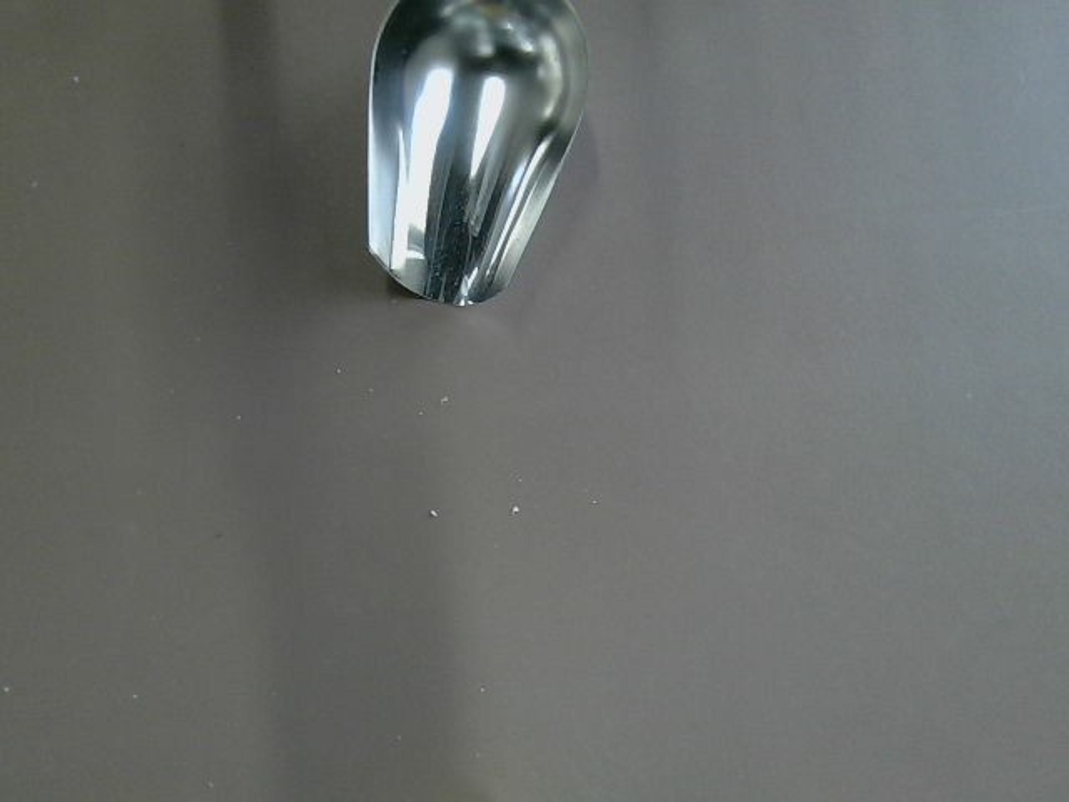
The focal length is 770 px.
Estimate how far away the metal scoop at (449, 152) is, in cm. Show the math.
Actual span ≈ 9.1 cm
Endpoints: (368, 152), (567, 152)
Span in the image = 567 - 368 = 199 px
Depth = focal length · actual span / span in the image = 770 · 9.1 / 199 = 35.2 cm
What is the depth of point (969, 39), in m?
0.371
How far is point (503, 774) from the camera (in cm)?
37.0
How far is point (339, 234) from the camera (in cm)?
38.1
